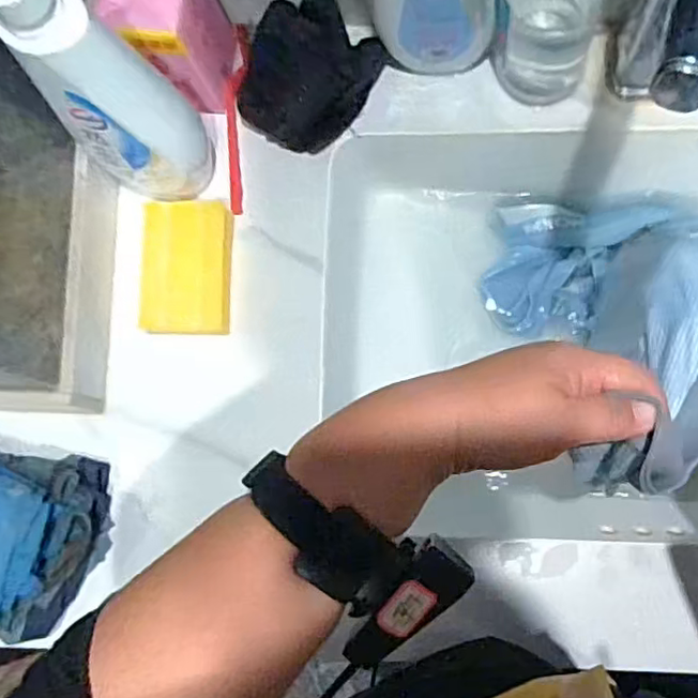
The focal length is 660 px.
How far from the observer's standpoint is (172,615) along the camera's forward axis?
10.60 inches

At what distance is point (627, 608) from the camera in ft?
1.571

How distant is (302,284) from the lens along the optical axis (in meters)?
0.583

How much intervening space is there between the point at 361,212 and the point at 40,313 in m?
0.278

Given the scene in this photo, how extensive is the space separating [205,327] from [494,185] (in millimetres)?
304

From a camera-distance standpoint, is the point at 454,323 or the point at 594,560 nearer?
the point at 594,560

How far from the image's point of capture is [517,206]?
647 mm

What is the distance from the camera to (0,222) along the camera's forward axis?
0.504 meters

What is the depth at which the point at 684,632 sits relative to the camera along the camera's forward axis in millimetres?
465

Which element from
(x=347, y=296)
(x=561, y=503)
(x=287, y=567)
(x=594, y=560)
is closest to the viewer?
(x=287, y=567)

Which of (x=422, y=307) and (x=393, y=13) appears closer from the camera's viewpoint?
(x=393, y=13)

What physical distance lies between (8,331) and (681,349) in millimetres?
449

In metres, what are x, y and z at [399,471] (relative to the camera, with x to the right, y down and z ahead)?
(0.024, 0.056, 0.291)

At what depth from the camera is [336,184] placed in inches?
23.47

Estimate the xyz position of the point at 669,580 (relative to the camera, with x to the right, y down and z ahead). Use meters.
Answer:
(0.255, 0.184, 0.478)

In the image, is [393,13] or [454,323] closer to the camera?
[393,13]

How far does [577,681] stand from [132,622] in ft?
0.732

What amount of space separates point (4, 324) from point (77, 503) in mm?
145

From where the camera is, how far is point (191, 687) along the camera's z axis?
10.08 inches

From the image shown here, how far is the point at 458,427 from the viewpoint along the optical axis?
0.290m

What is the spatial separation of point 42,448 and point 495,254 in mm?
440

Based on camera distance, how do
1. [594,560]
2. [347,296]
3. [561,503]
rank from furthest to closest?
[347,296]
[561,503]
[594,560]

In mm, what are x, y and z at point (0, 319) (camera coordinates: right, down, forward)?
(-234, -15, 494)
